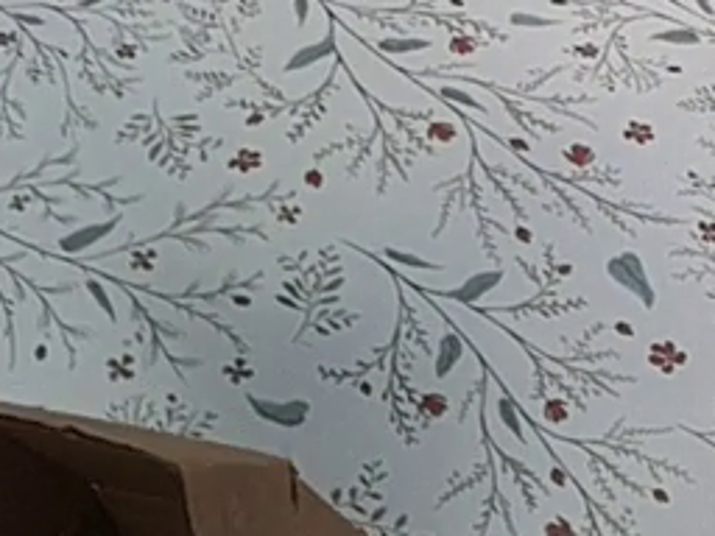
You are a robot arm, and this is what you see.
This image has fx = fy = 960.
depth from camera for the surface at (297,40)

55.7 centimetres

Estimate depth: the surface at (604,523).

36.9 centimetres

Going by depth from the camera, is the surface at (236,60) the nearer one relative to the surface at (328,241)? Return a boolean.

false

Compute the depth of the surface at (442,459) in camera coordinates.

39.0 centimetres

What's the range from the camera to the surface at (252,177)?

49.0 centimetres

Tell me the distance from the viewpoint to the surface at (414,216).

47.0 centimetres

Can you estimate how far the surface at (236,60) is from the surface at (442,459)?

27.8 centimetres

